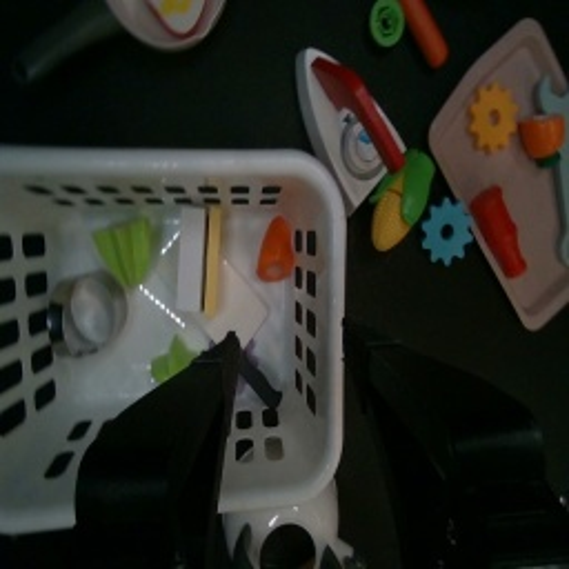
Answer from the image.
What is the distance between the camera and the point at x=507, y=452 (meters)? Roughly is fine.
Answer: 0.07m
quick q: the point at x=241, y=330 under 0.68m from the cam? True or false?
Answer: true
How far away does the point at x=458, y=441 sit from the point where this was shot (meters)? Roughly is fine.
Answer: 0.07m
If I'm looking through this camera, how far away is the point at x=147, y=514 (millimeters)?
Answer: 69mm
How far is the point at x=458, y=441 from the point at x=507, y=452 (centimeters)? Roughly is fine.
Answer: 1cm
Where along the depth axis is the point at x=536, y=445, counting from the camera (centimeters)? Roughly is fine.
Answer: 7cm
